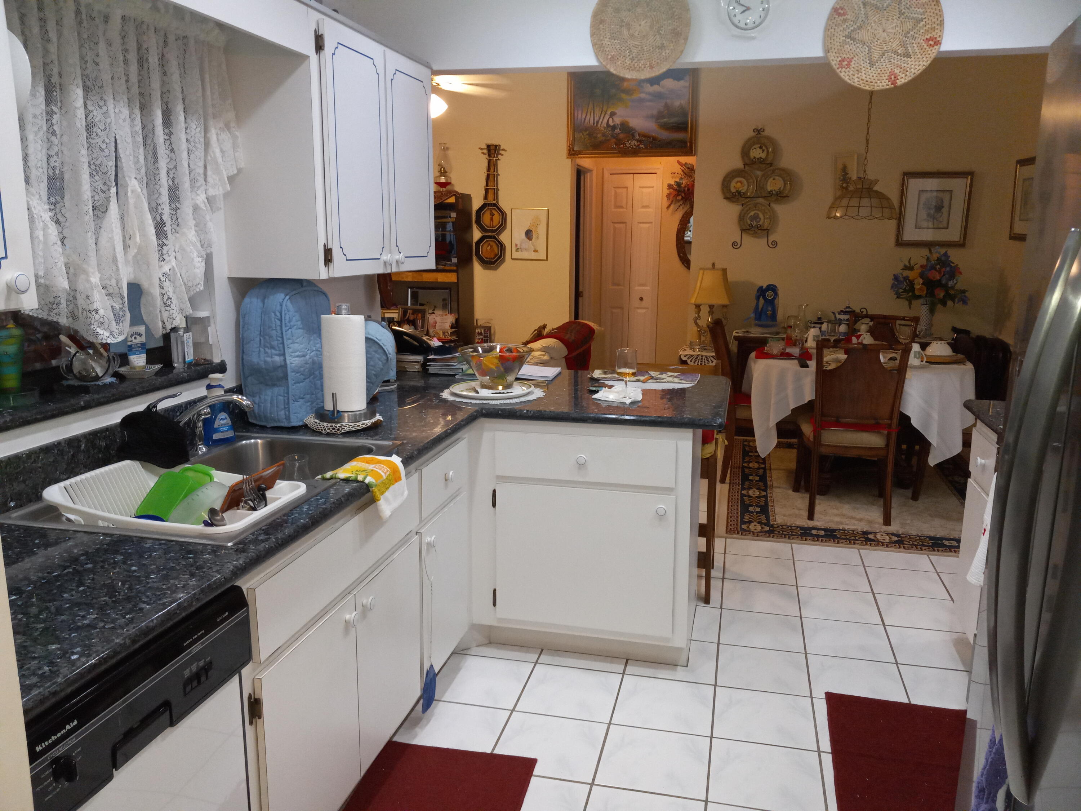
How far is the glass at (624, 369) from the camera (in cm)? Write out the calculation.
Edge pixels: (626, 347), (626, 386)
Real size ≈ 14.0 cm
Apparent size = 386 - 347 = 39 px
Focal length ≈ 840 px
Distance = focal length * real size / apparent size = 840 * 14.0 / 39 = 301.5 cm
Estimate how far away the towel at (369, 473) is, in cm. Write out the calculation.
Edge pixels: (321, 475), (387, 518)
Real size ≈ 20.0 cm
Apparent size = sqrt((387 - 321)^2 + (518 - 475)^2) = 79 px
Distance = focal length * real size / apparent size = 840 * 20.0 / 79 = 212.7 cm
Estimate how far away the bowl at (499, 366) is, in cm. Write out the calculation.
Edge pixels: (459, 351), (531, 351)
Real size ≈ 27.1 cm
Apparent size = 531 - 459 = 72 px
Distance = focal length * real size / apparent size = 840 * 27.1 / 72 = 316.2 cm
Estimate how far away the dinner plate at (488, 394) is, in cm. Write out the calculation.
Edge pixels: (449, 388), (530, 392)
Real size ≈ 30.0 cm
Apparent size = sqrt((530 - 449)^2 + (392 - 388)^2) = 81 px
Distance = focal length * real size / apparent size = 840 * 30.0 / 81 = 311.1 cm
